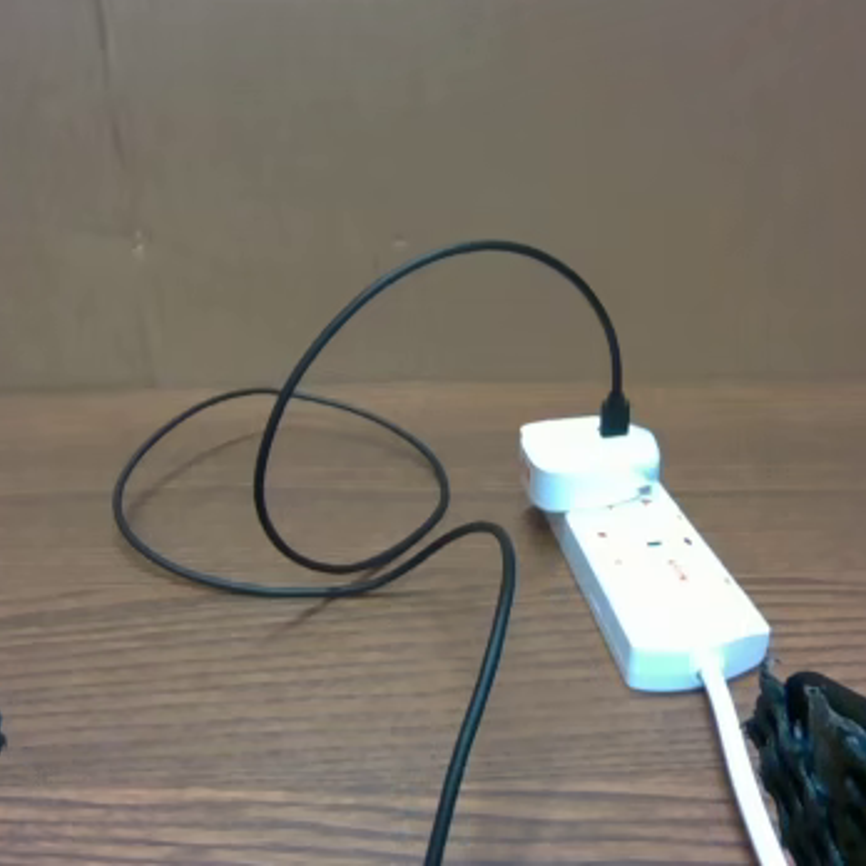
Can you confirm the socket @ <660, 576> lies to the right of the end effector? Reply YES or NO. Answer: YES
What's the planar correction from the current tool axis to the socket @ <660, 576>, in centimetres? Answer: right by 12.5 cm / down by 14.8 cm
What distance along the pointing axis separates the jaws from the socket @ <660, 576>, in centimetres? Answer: 23.3 cm
